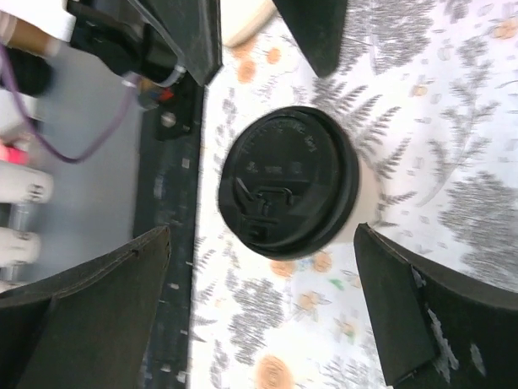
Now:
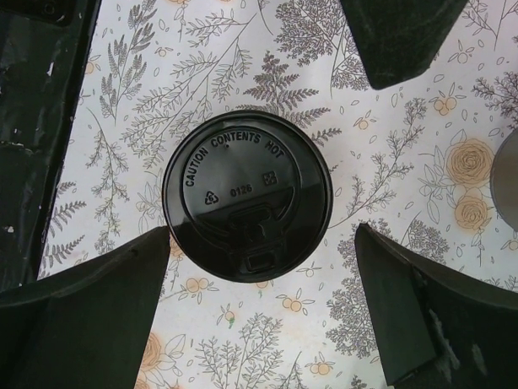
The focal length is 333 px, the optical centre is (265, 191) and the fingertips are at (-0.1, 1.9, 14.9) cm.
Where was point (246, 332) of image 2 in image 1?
[371, 347]
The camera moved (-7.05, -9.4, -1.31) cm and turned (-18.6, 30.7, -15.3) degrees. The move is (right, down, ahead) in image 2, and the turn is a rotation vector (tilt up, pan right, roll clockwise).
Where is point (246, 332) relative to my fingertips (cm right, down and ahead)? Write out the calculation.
Match in image 1: (371, 347)
Lens distortion: small
With the camera's turn undone = (371, 347) rotated by (18.6, -30.7, 15.3) degrees = (160, 225)
Disparity in y = 225 - 332 = -107 px
Pixels from centre = 225 - 191 = 34 px
Depth = (focal length × move down - pixels from centre × move ahead) / disparity = (333 × (-9.4) - 34 × (-1.31)) / (-107) = (-3130.2 - (-44.54)) / (-107) = -3085.66 / (-107) = 28.8 cm
Right of the camera = (x - centre x) × depth / focal length = (246 - 265) × 28.8 / 333 = -1.6 cm
Down from the camera = (y - centre y) × depth / focal length = (332 - 191) × 28.8 / 333 = 12.2 cm
From the fingertips = (right, down, depth) - fingertips = (-1.6, 12.2, 28.8) - (-0.1, 1.9, 14.9) = (-1.5, 10.3, 13.9) cm
Would the fingertips close on that exact spot? no
